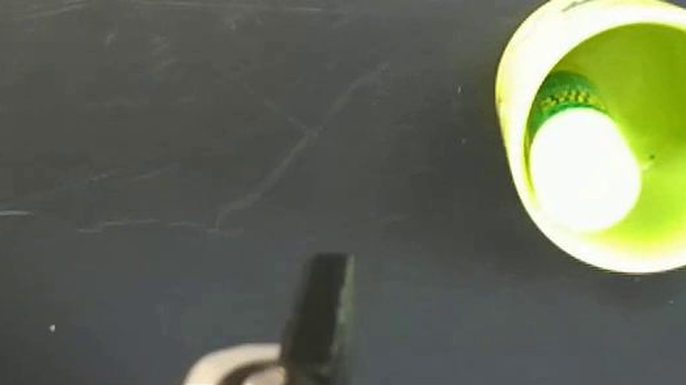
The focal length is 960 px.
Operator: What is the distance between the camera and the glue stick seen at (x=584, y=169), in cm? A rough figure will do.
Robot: 28 centimeters
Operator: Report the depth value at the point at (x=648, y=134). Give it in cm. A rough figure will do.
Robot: 39 centimeters
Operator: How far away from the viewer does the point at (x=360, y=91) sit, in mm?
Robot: 398 millimeters
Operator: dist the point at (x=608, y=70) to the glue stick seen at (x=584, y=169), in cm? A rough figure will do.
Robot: 12 centimeters
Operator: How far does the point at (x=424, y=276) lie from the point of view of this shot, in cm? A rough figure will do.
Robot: 42 centimeters
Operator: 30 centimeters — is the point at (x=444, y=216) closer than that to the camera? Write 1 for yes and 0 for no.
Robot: 0
